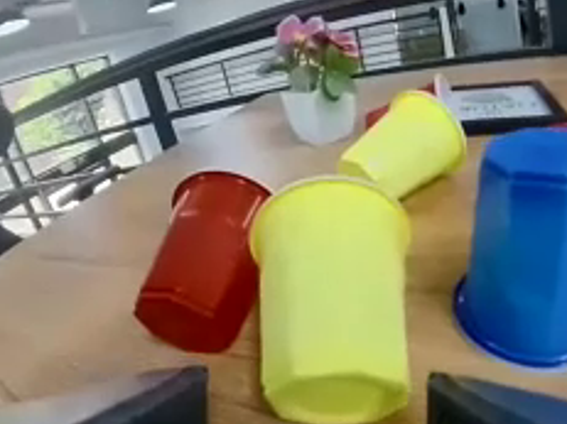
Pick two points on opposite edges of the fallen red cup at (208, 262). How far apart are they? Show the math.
Physical span ≈ 9.2 cm
Opposite edges: (179, 346), (240, 175)
Span in pixels = √((240 - 179)² + (346 - 175)²) = 182 px
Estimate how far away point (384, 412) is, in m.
0.116
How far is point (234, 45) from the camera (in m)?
1.056
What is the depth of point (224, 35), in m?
1.021
